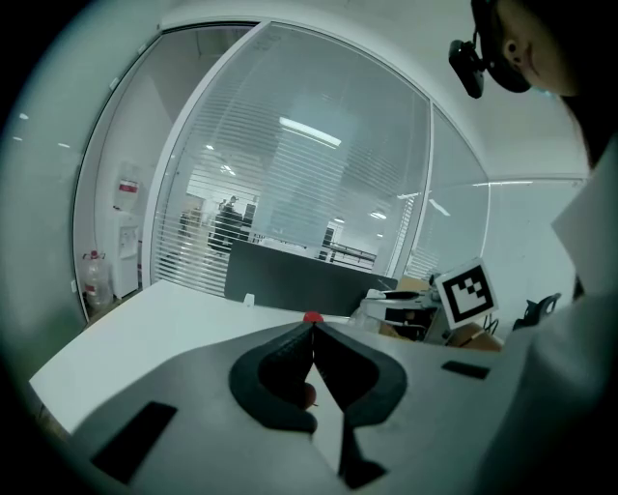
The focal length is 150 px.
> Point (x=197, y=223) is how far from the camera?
0.497 metres
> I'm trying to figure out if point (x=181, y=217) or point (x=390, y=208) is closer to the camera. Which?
point (x=181, y=217)
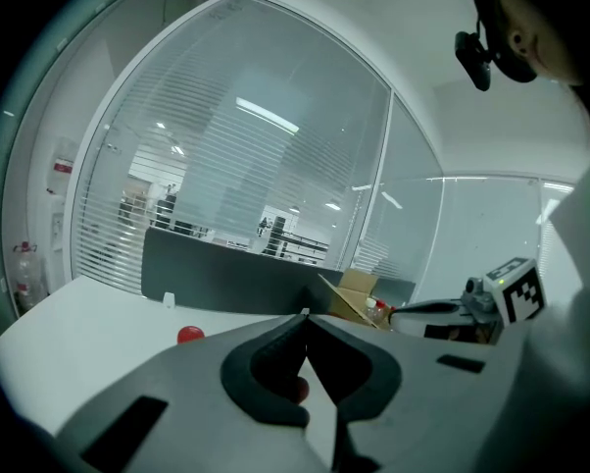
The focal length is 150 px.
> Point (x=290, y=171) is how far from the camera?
0.577 metres
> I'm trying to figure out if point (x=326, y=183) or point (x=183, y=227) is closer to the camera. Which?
point (x=183, y=227)
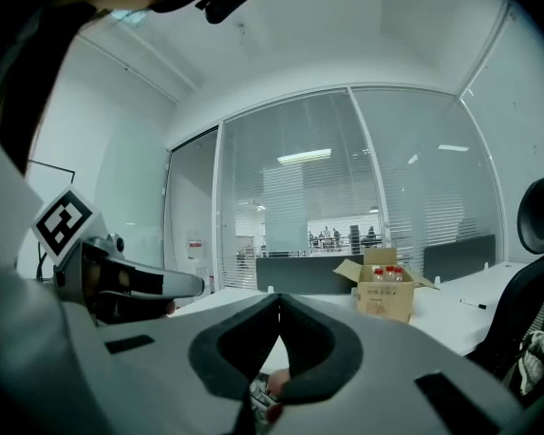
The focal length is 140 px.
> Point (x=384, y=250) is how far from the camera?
0.588 metres
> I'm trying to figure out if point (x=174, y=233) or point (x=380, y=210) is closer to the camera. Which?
point (x=380, y=210)
